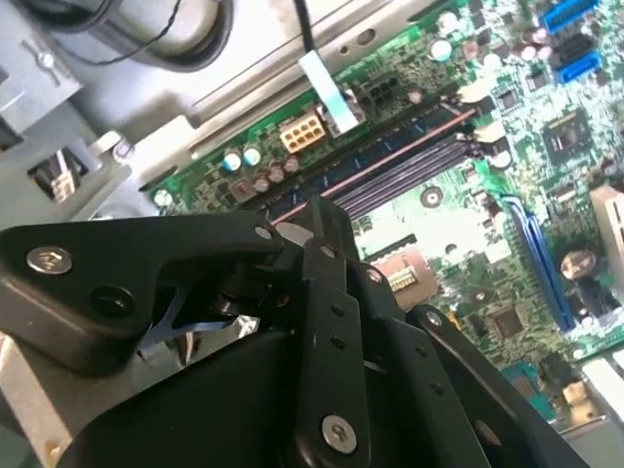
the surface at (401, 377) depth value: 83 millimetres
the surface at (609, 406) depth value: 262 millimetres
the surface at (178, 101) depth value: 211 millimetres
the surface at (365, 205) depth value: 221 millimetres
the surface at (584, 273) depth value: 250 millimetres
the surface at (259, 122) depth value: 204 millimetres
